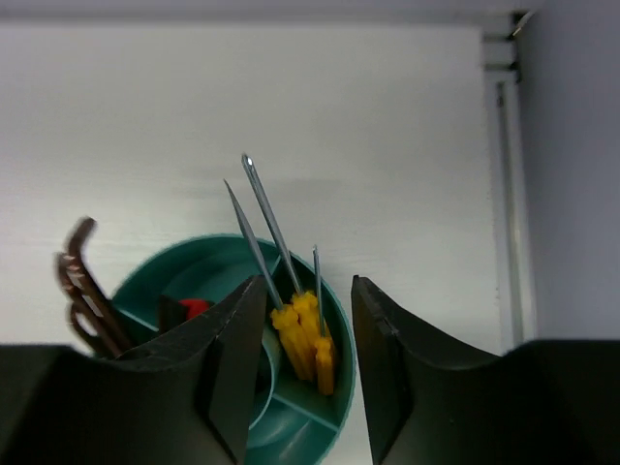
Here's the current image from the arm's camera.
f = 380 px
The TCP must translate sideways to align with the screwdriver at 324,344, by 1 centimetre to the right.
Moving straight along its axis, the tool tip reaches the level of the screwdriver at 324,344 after 2 centimetres.
